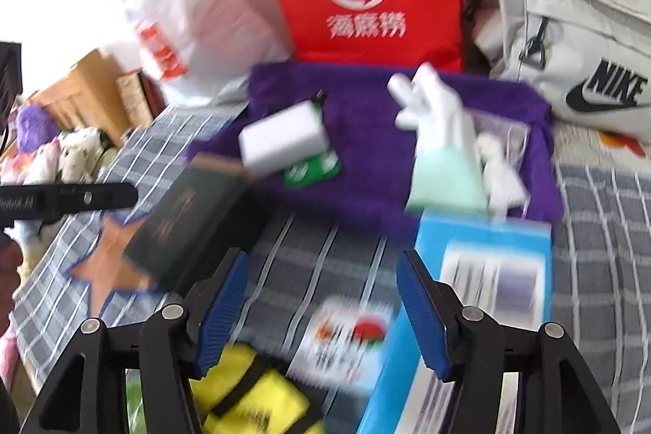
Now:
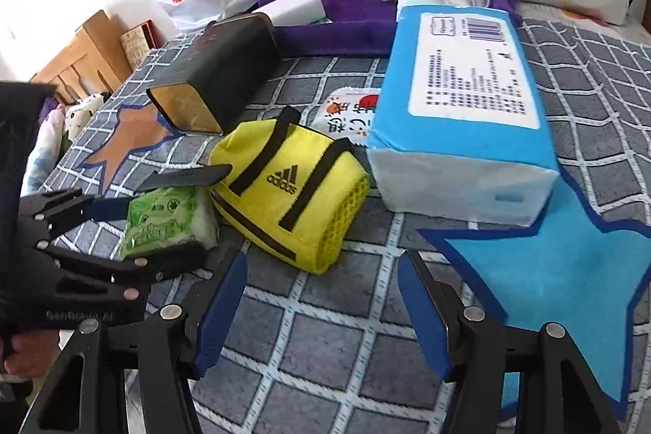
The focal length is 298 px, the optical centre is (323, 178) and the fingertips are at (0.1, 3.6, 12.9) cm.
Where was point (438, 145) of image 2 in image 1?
out of view
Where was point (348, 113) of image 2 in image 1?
[338, 346]
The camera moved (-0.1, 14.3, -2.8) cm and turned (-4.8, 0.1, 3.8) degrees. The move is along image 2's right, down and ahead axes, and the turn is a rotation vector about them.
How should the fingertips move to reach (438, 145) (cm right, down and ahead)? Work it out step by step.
In image 1: out of view, so can't triangulate
Depth by eye ≈ 11.8 cm
Right of the camera ≈ 4.9 cm
Down from the camera ≈ -1.4 cm
From the fingertips = (right, down, depth) − fingertips = (4.9, -1.4, 11.8) − (0.1, 3.6, 12.9) = (4.8, -5.0, -1.1) cm
Would the fingertips close on that exact spot? no
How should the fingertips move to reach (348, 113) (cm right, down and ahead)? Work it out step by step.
In image 1: (338, 346)
Lens distortion: too large to triangulate
Depth by eye ≈ 21.4 cm
Right of the camera = (x − centre x) × depth / focal length = (348 − 323) × 21.4 / 298 = 1.8 cm
Down from the camera = (y − centre y) × depth / focal length = (113 − 178) × 21.4 / 298 = -4.7 cm
From the fingertips = (right, down, depth) − fingertips = (1.8, -4.7, 21.4) − (0.1, 3.6, 12.9) = (1.7, -8.3, 8.5) cm
Would the fingertips close on that exact spot? no
